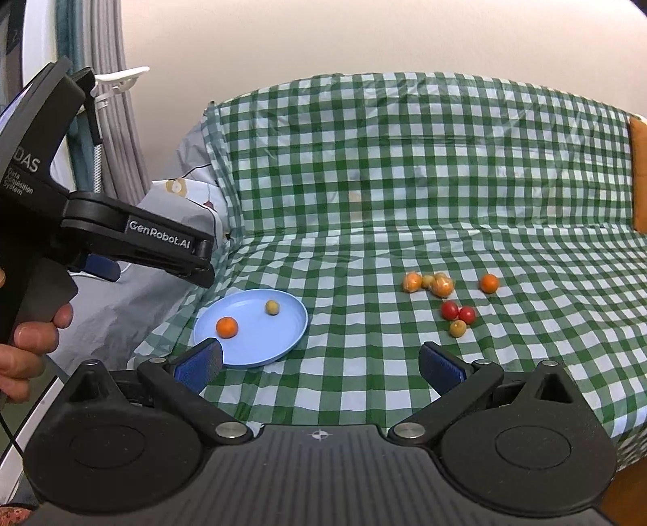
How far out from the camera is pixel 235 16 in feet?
2.345

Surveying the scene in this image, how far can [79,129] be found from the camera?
0.694 metres

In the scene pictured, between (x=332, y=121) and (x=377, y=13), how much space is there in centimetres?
42.4

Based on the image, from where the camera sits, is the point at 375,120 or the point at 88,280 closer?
the point at 88,280

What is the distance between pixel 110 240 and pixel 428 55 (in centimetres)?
95.8

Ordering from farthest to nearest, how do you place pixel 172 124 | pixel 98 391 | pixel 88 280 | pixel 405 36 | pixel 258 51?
pixel 172 124 → pixel 258 51 → pixel 405 36 → pixel 88 280 → pixel 98 391

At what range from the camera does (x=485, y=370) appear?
0.081 metres

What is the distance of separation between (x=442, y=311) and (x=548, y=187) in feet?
1.888

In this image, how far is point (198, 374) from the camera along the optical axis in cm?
10.2

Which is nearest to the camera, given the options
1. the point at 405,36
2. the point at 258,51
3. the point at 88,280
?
the point at 88,280

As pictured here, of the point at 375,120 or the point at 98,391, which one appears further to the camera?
the point at 375,120

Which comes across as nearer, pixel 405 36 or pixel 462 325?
pixel 462 325

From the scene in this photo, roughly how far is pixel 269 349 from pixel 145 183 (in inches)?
38.79

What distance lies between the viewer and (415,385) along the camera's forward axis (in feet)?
1.217

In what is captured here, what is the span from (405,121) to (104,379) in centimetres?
80.9

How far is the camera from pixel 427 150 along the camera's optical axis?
0.715 metres

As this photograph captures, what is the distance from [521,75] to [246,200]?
0.949 m

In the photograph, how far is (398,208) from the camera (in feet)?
2.560

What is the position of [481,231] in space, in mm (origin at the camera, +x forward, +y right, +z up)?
(692, 407, 101)

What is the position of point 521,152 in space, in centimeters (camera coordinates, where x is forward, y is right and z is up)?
(66.1, 55.9, 33.0)

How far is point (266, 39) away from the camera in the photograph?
75.1cm

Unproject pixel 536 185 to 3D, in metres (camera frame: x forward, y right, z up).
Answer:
(0.676, 0.611, 0.244)

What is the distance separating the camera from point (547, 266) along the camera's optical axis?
1.790 feet
